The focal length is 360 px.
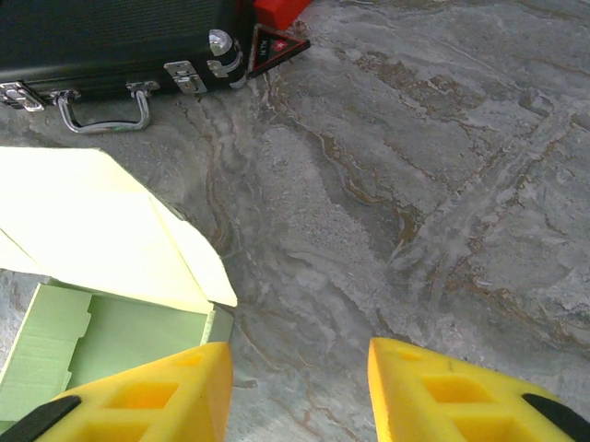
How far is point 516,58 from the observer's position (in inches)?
12.30

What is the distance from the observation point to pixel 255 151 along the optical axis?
33.5 centimetres

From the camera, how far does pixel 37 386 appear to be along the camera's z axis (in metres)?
0.272

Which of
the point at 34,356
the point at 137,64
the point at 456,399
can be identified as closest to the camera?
the point at 456,399

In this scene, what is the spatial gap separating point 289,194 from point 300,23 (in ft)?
0.662

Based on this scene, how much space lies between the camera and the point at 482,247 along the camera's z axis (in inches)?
10.33

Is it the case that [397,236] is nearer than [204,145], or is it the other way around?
[397,236]

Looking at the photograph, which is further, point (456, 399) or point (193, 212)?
point (193, 212)

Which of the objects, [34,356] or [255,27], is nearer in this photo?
[34,356]

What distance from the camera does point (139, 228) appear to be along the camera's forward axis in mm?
192

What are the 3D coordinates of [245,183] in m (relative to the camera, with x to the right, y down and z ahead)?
(-0.046, -0.034, 0.325)

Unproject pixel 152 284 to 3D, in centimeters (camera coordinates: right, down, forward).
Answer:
(-10.0, 4.4, 25.1)

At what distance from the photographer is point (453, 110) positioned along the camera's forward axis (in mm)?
307

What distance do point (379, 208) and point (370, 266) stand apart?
0.049 m

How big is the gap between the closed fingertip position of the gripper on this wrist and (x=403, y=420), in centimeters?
3.4

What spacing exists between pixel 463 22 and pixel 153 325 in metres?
0.392

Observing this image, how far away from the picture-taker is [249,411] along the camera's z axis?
0.841ft

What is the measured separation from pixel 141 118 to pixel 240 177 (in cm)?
12.8

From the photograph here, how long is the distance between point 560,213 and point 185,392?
0.950 feet

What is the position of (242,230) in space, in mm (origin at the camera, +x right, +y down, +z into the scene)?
(-46, 8, 309)

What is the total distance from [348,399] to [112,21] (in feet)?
1.295

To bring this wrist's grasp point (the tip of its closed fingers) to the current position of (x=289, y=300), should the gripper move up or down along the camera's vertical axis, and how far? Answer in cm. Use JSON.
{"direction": "down", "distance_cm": 2.6}

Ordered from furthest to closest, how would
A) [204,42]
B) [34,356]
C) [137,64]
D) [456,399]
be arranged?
[137,64]
[204,42]
[34,356]
[456,399]

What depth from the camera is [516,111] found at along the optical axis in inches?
11.59

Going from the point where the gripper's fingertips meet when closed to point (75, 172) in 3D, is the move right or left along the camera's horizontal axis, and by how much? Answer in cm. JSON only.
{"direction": "left", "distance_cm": 9.8}

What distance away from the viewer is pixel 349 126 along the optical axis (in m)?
0.323

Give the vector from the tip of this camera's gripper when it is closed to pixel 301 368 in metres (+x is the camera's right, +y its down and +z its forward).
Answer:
(0.003, 0.071, 0.166)
